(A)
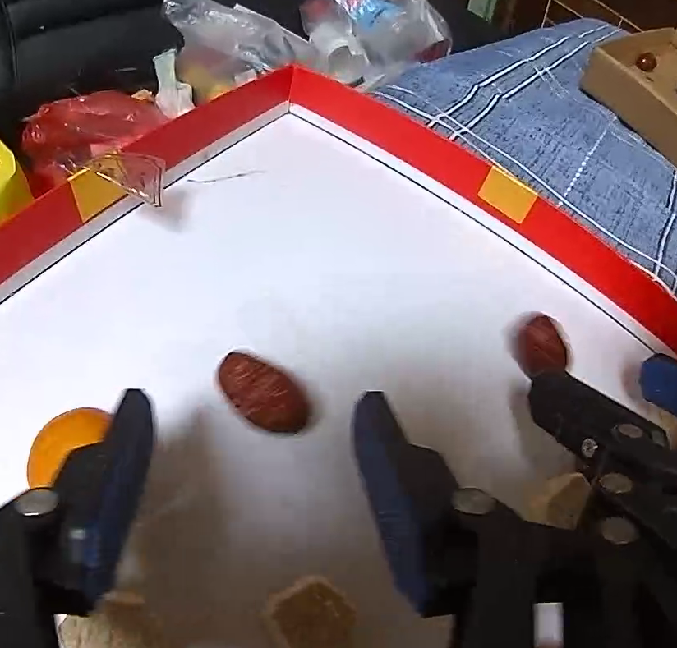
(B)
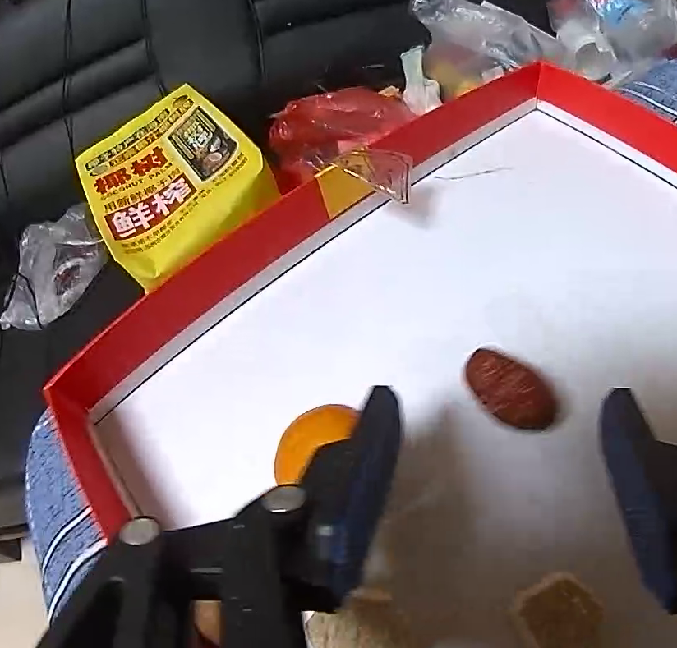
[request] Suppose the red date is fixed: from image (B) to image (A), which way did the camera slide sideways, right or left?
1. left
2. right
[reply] 2
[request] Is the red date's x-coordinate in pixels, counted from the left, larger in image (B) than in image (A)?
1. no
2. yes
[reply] 2
